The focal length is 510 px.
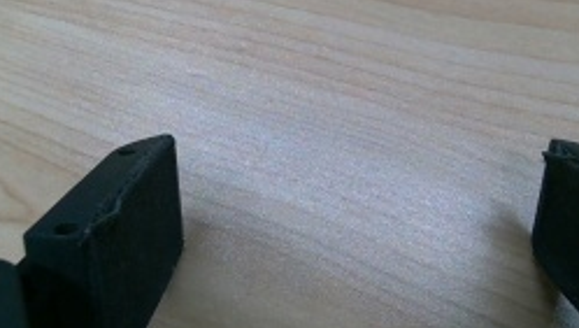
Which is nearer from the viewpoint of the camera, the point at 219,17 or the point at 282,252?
the point at 282,252

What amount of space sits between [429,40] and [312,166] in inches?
1.82

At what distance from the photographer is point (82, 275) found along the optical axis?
0.204 feet

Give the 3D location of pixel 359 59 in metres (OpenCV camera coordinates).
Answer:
(0.018, -0.026, 0.125)

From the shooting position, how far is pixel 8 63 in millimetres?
130

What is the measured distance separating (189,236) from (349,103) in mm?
48

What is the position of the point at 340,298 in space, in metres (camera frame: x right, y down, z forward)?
(0.010, 0.027, 0.100)

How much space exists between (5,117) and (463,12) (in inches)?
4.62

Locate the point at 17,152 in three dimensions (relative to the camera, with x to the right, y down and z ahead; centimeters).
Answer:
(-6.2, -0.3, 11.9)

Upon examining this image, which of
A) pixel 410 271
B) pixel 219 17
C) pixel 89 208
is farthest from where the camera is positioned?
pixel 219 17

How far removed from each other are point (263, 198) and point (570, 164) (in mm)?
60

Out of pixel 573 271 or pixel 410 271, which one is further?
pixel 410 271

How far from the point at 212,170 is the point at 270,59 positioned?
3.3cm

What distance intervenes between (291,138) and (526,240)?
55 mm

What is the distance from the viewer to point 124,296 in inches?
2.76

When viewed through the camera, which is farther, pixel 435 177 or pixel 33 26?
pixel 33 26

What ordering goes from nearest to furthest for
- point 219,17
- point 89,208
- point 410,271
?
point 89,208
point 410,271
point 219,17

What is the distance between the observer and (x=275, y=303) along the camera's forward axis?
0.101 m

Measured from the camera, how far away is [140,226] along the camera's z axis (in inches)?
2.99

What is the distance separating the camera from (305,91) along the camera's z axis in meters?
0.122

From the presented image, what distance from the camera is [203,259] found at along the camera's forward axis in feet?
0.346

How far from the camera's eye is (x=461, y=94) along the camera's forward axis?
12.0 centimetres

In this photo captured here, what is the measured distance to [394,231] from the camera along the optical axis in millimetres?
106
